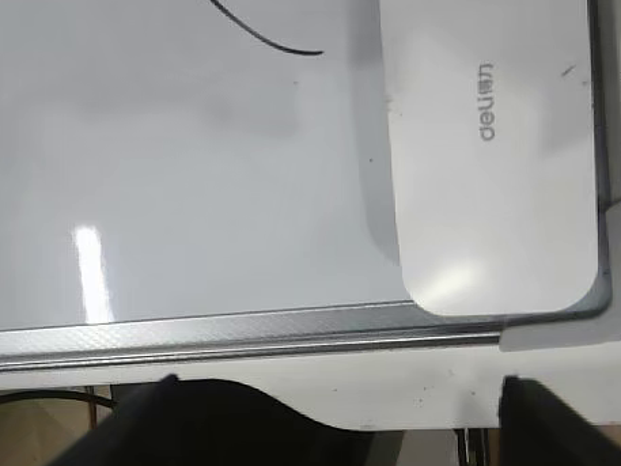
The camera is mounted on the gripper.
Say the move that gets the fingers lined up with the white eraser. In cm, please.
5.1 cm right / 2.7 cm up.
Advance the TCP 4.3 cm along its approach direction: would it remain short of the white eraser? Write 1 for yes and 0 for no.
1
